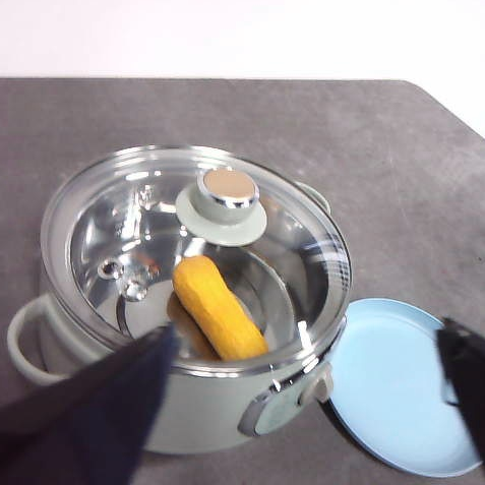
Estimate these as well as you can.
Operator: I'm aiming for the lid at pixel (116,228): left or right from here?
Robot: Left, that's it.
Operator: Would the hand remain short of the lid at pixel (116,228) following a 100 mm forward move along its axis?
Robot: Yes.
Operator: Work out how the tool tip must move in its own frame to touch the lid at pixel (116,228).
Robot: Go 162 mm to the left, 54 mm down and 254 mm forward.
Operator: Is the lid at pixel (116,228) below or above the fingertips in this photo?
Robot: The lid at pixel (116,228) appears above the fingertips in the photo.
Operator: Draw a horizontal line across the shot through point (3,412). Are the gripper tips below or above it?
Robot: In the shot, the gripper tips are above point (3,412).
